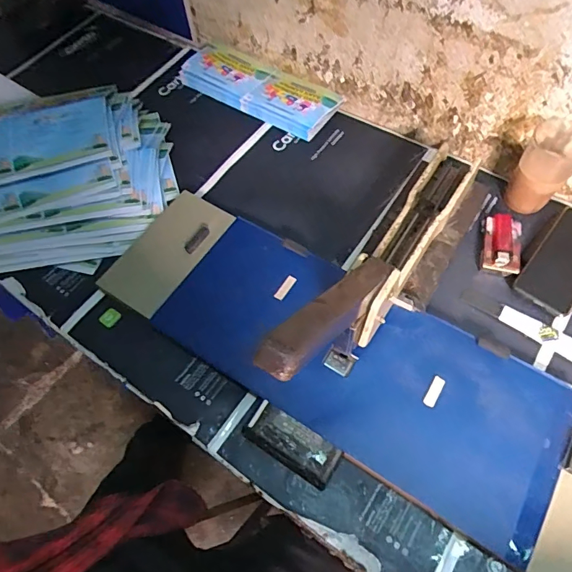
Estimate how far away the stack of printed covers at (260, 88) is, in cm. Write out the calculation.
Edges: (189, 57), (327, 122)
Physical size ≈ 29.2 cm
Apparent size = √((327 − 189)² + (122 − 57)²) = 153 px
Focal length ≈ 420 px
Depth = focal length × physical size ÷ apparent size = 420 × 29.2 ÷ 153 = 80.2 cm
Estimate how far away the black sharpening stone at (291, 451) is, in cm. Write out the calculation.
Edges: (252, 415), (334, 472)
Physical size ≈ 11.7 cm
Apparent size = √((334 − 252)² + (472 − 415)²) = 100 px
Depth = focal length × physical size ÷ apparent size = 420 × 11.7 ÷ 100 = 49.1 cm
